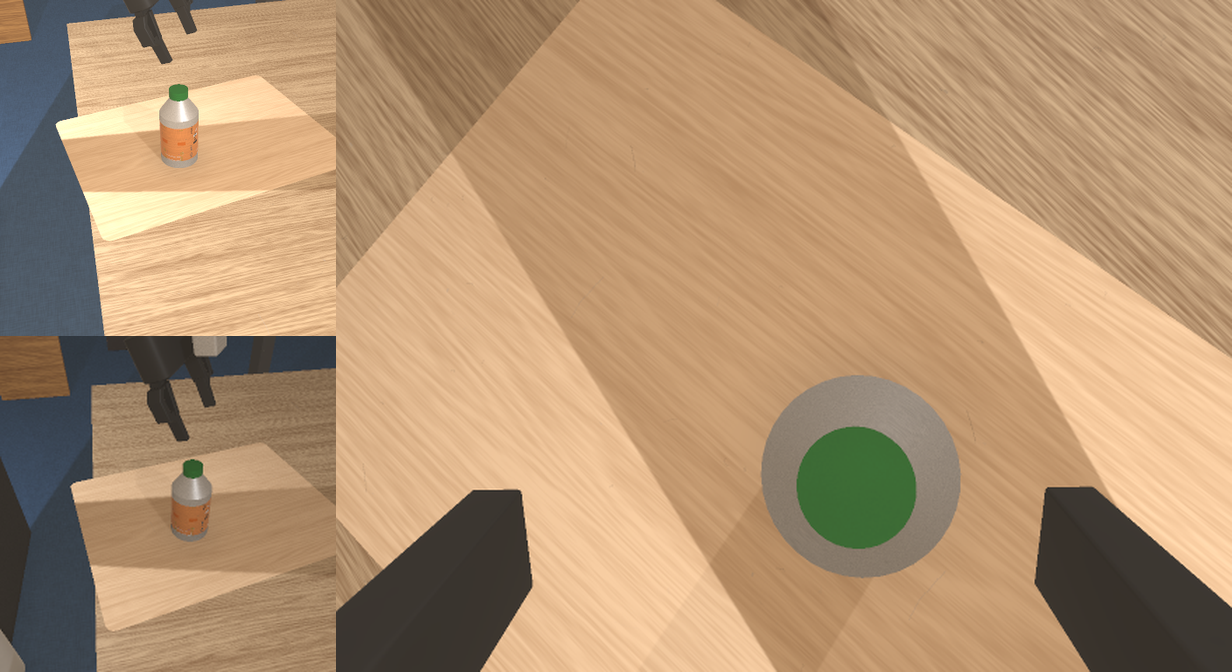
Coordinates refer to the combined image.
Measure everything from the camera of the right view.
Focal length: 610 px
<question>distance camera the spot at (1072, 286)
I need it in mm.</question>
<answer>It's about 279 mm away.</answer>
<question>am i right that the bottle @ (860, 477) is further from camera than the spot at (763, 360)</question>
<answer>No</answer>
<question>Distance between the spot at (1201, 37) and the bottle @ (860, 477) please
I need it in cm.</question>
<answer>That's roughly 28 cm.</answer>
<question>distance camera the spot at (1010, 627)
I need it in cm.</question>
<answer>Roughly 26 cm.</answer>
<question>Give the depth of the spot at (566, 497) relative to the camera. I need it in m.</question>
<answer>0.30 m from the camera.</answer>
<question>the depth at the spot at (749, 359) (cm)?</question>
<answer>Close to 30 cm.</answer>
